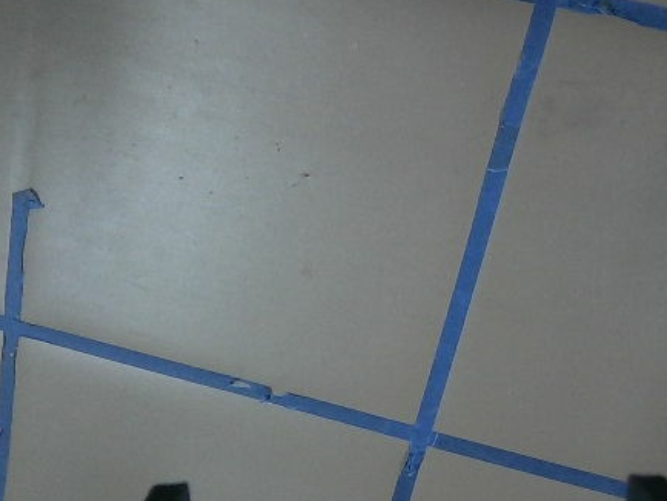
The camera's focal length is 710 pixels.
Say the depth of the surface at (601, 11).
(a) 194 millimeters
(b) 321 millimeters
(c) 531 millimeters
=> b
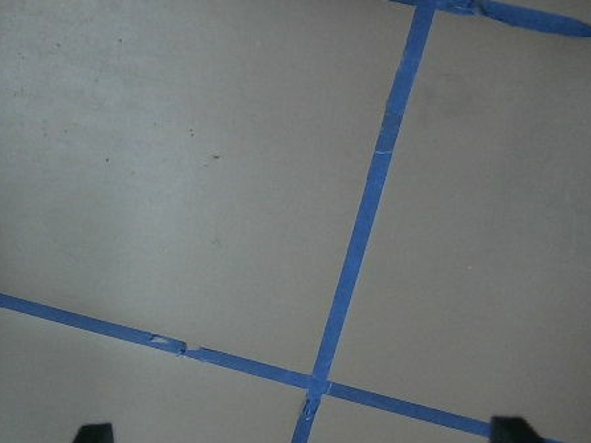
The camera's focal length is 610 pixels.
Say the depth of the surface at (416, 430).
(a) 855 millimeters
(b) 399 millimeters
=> b
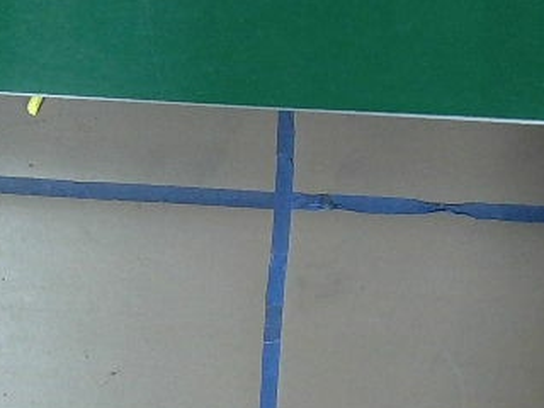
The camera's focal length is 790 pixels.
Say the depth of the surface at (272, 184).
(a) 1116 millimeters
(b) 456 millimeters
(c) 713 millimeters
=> b
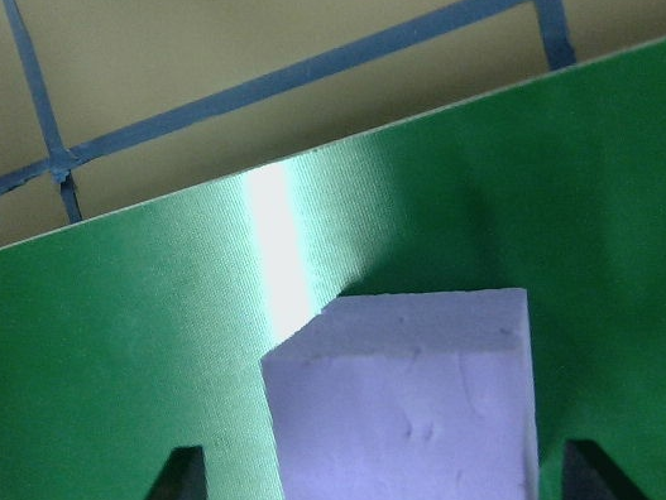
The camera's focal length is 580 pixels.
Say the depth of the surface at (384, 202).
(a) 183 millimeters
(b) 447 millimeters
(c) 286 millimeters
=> a
